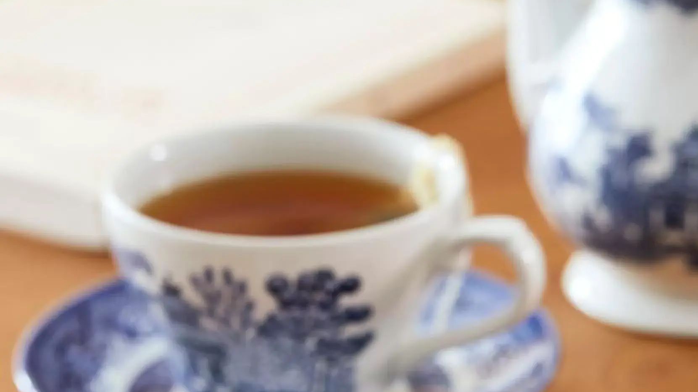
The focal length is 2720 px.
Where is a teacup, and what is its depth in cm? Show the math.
Position in the image: (306, 287)
Endpoints: (129, 279), (541, 249)
Span in pixels = sqrt((541 - 129)^2 + (279 - 249)^2) = 413 px
Real span: about 11.3 cm
Distance = focal length * real span / span in pixels = 2720 * 11.3 / 413 = 74.4 cm
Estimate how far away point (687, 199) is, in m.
0.783
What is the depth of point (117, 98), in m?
0.966
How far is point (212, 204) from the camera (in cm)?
77.9
